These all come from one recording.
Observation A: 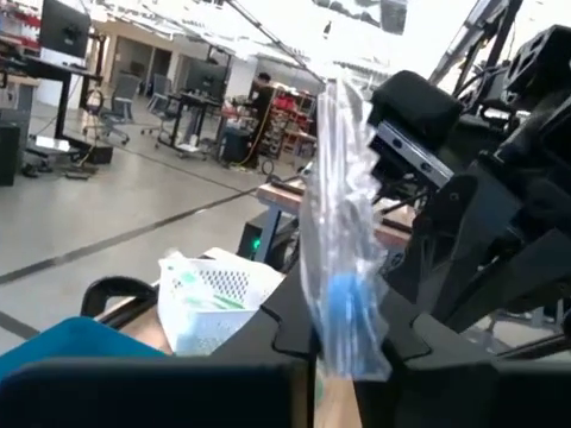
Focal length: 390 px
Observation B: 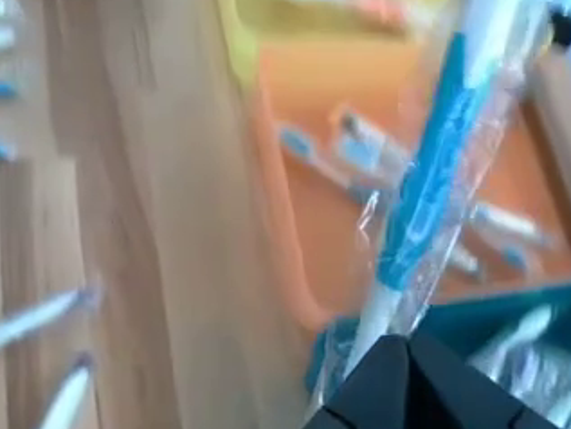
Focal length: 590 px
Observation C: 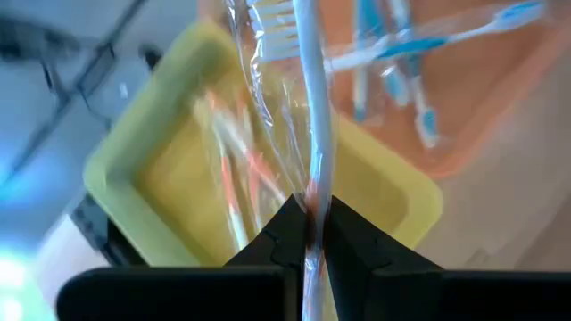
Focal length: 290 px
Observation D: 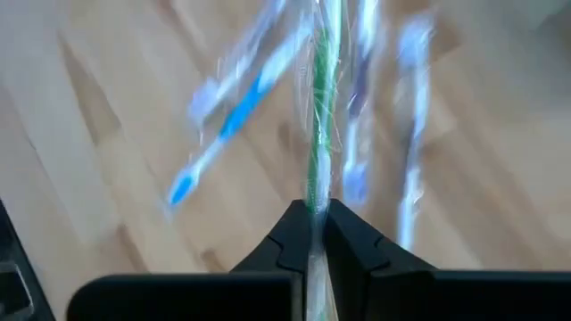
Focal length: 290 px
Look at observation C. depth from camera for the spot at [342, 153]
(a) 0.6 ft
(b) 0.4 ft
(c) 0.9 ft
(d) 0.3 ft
(c) 0.9 ft

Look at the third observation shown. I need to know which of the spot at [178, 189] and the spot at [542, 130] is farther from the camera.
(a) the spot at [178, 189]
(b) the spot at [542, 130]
(a) the spot at [178, 189]

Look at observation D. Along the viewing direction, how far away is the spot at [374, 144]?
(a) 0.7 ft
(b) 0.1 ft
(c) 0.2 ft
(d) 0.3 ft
(a) 0.7 ft

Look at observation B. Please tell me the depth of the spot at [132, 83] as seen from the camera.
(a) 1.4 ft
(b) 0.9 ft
(a) 1.4 ft

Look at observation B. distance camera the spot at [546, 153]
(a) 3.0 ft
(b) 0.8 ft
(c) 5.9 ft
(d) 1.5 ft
(d) 1.5 ft

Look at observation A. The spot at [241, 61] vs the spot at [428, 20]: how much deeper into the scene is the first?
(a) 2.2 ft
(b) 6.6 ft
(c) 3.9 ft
(a) 2.2 ft

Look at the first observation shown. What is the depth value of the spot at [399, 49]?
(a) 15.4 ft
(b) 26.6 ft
(a) 15.4 ft

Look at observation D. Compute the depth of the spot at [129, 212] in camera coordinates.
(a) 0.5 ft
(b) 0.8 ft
(b) 0.8 ft

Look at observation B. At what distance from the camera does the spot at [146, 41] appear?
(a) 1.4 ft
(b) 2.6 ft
(a) 1.4 ft

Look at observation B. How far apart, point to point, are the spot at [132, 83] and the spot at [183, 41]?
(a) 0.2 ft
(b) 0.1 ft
(a) 0.2 ft

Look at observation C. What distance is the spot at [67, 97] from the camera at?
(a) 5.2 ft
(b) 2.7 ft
(a) 5.2 ft

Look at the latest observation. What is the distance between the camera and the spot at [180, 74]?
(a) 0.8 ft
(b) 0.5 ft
(a) 0.8 ft

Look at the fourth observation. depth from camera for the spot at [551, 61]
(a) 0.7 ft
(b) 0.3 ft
(a) 0.7 ft

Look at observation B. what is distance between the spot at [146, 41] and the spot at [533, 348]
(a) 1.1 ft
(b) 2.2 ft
(a) 1.1 ft

